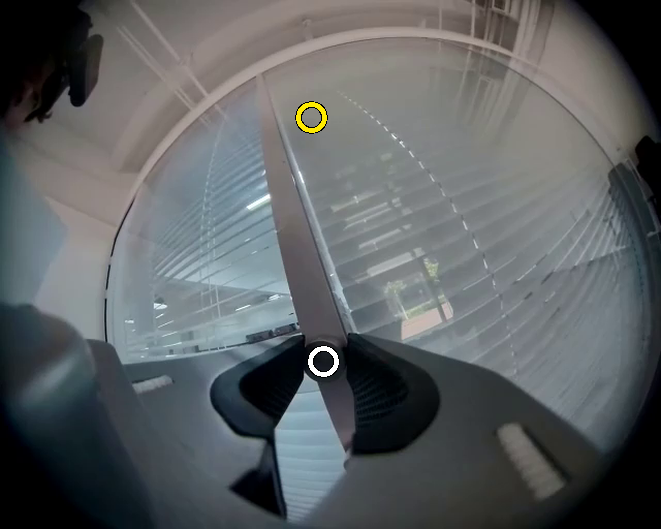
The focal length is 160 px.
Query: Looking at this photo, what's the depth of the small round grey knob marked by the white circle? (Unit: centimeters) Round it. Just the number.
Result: 8
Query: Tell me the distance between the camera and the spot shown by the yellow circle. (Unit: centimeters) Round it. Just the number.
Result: 20
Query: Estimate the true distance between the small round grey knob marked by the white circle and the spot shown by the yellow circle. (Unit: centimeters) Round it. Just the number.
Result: 31
